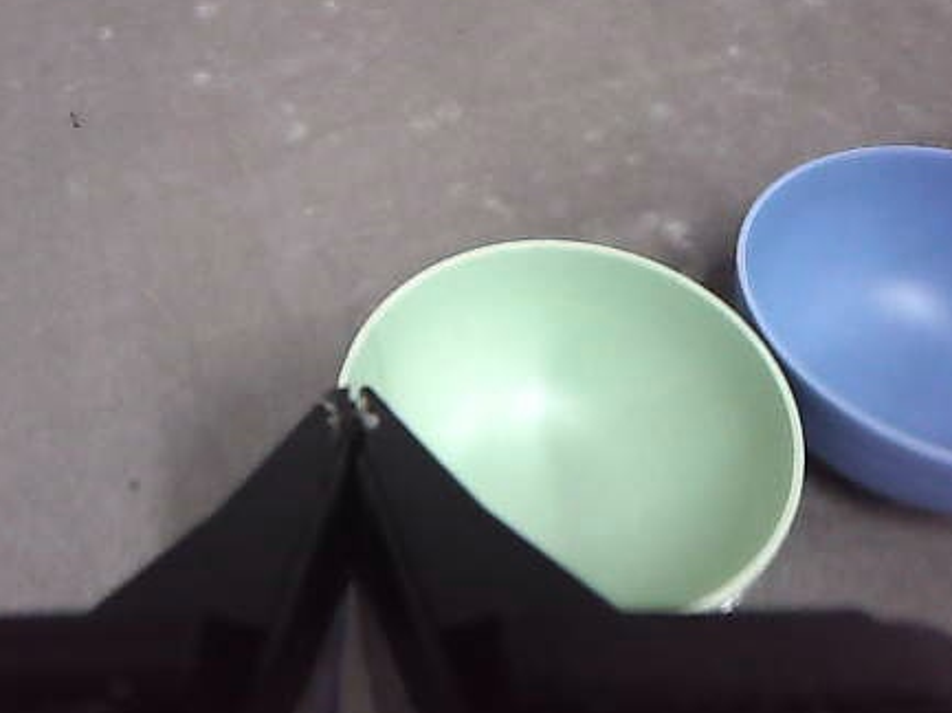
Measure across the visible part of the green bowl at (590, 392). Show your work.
Physical size ≈ 14.8 cm
Edges: (432, 267), (778, 545)
Size in the image = √((778 - 432)² + (545 - 267)²) = 444 px
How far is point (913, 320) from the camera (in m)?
0.419
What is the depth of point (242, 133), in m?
0.556
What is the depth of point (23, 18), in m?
0.657
